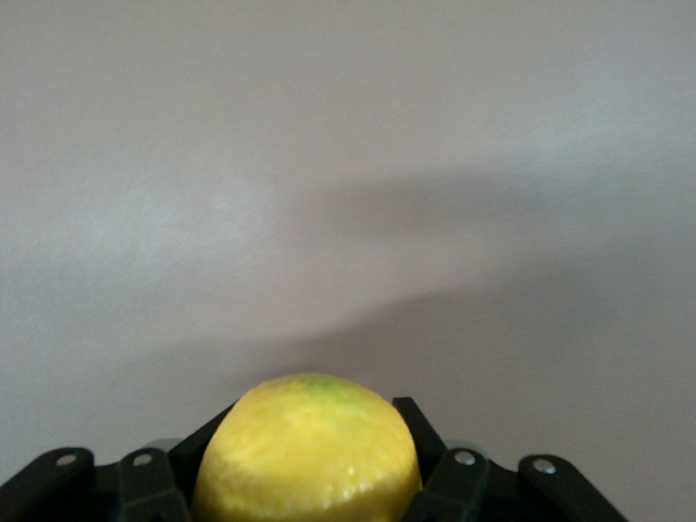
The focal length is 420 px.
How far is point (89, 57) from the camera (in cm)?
20.0
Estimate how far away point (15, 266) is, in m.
0.209
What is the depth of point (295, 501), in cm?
9.2
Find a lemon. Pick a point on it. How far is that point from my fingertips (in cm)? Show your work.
Where the fingertips would meet: pixel (324, 425), depth ~ 16.4 cm
Lemon: pixel (310, 446), depth ~ 9.9 cm
Forward = object depth - fingertip depth = 9.9 - 16.4 = -6.5 cm
Right of the fingertips ~ 0.1 cm
Down from the fingertips ~ -2.0 cm
Distance = sqrt(forward**2 + right**2 + down**2) = sqrt((-6.5)**2 + 0.1**2 + (-2.0)**2) = 6.8 cm
